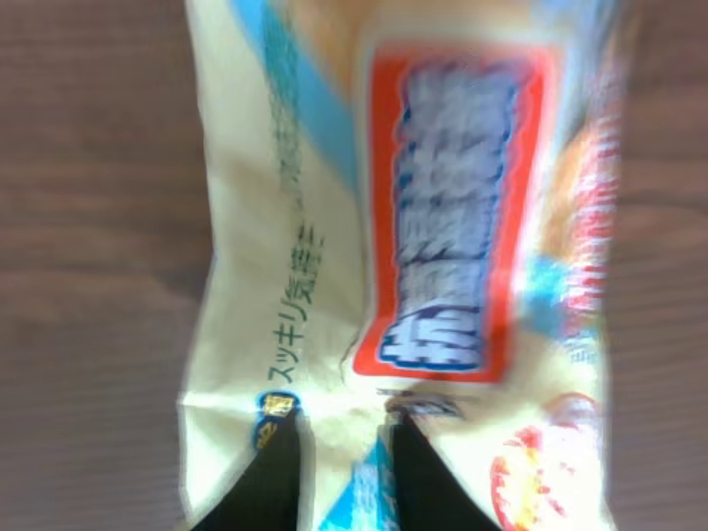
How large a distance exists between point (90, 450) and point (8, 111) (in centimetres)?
11.4

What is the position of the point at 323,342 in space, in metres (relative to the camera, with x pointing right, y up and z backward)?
(-0.007, -0.018, -0.114)

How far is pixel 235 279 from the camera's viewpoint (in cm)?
11.8

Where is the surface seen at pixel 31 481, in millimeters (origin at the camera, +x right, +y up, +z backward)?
(-107, -72, -154)

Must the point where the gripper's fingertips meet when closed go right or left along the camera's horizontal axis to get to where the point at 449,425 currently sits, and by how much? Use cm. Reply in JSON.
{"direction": "right", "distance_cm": 2.6}

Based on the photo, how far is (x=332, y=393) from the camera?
0.372 feet

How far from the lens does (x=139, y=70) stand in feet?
0.500

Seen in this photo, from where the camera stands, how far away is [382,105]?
0.322 ft

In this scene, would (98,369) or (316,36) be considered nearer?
(316,36)

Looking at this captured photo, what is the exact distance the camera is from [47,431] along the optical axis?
0.154 meters

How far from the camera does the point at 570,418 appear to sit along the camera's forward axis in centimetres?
11.4

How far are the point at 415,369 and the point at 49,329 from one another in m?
0.120

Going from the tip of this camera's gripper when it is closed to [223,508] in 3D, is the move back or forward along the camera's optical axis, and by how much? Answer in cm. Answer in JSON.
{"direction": "back", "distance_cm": 3.4}

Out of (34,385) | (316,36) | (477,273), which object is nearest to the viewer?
(316,36)

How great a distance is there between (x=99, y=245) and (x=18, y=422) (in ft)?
0.211

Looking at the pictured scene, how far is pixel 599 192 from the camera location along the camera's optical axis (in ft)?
0.529

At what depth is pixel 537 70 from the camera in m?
0.101

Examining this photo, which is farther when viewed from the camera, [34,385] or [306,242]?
[34,385]

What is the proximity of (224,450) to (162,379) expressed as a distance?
50 mm

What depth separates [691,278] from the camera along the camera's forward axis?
164 millimetres

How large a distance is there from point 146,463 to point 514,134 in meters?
0.149

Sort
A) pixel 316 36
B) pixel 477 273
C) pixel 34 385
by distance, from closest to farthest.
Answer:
pixel 316 36 → pixel 477 273 → pixel 34 385

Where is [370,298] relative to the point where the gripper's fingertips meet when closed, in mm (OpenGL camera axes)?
(7, 26, -18)

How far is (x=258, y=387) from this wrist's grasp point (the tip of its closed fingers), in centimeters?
2.8

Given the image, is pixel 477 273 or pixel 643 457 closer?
pixel 477 273

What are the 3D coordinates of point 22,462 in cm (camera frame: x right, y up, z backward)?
(-10.9, -6.5, -15.4)

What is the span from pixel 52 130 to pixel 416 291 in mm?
129
